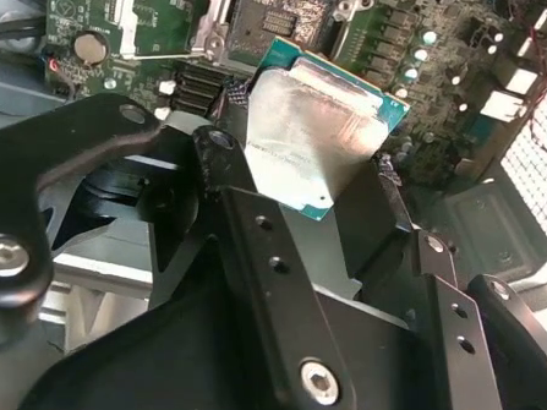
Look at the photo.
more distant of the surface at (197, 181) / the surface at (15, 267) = the surface at (197, 181)
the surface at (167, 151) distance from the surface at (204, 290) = 4 centimetres
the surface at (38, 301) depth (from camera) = 6 centimetres
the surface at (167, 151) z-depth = 11 centimetres
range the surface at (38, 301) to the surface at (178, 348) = 2 centimetres
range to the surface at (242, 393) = 7 centimetres
